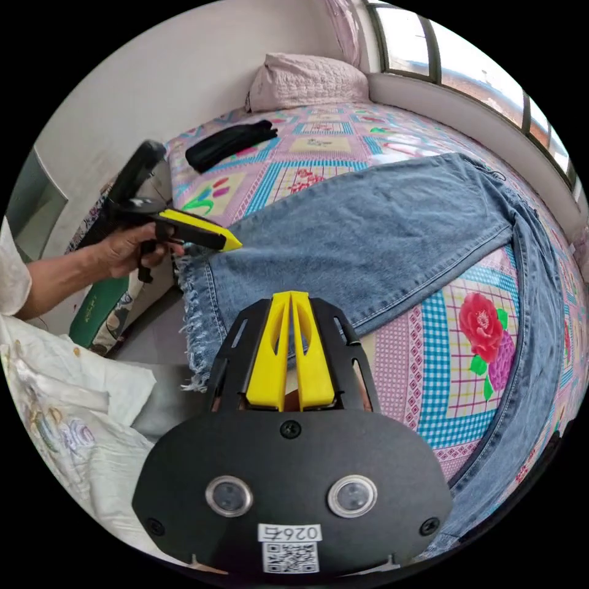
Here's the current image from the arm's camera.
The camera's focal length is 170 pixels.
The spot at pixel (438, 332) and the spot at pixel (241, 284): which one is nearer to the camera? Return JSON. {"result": "spot at pixel (438, 332)"}
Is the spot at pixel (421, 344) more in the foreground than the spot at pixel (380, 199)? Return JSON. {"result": true}
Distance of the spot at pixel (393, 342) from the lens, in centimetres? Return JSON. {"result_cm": 14.7}
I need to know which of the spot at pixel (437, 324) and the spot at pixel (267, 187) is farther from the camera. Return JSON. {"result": "spot at pixel (267, 187)"}
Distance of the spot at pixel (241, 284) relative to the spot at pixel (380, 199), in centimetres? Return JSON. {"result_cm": 24.4}
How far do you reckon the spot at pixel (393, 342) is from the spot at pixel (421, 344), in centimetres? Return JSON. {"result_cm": 3.0}
